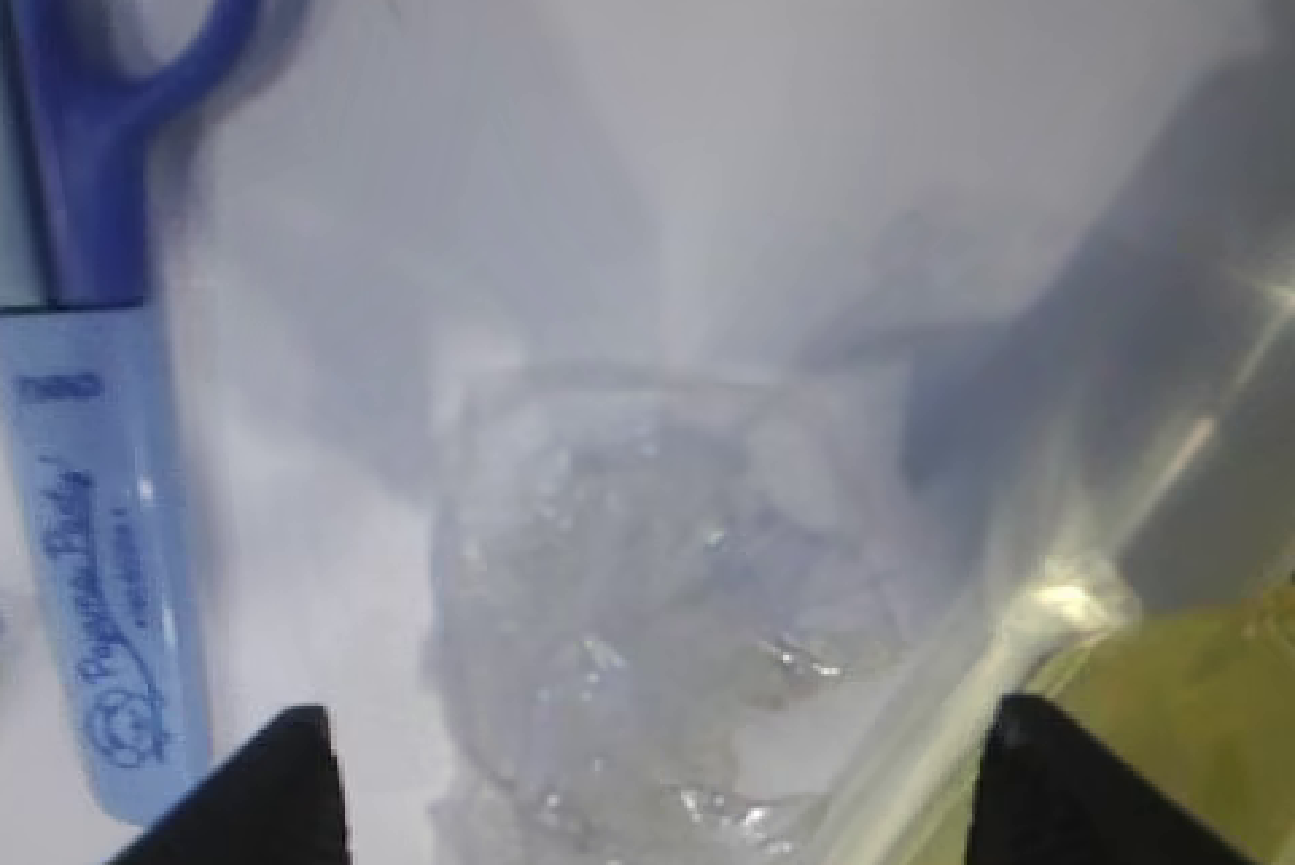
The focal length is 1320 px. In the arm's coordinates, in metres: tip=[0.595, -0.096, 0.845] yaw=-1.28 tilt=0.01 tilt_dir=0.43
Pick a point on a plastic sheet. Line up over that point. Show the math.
Plastic sheet: pixel (636, 648)
Spot straight below the gripper: (645, 512)
Offset right in the picture ≈ -0.001 m
Offset up in the picture ≈ -0.018 m
Picture right, in the arm's axes = (cos(yaw), sin(yaw)) = (cos(-1.28), sin(-1.28)) = (0.287, -0.958)
Picture up, in the arm's axes = (-sin(yaw), cos(yaw)) = (0.958, 0.287)
Move = offset right * picture right + offset up * picture up = -0.001 * (0.287, -0.958) + (-0.018) * (0.958, 0.287) = (-0.018, -0.004) m
New position = tip + move = (0.595, -0.096) + (-0.018, -0.004) = (0.577, -0.100) m
Length of the move = sqrt((-0.018)^2 + (-0.004)^2) = 0.018 m
Lined up before the move (within 0.02 m)? 0.018 < 0.02, so yes
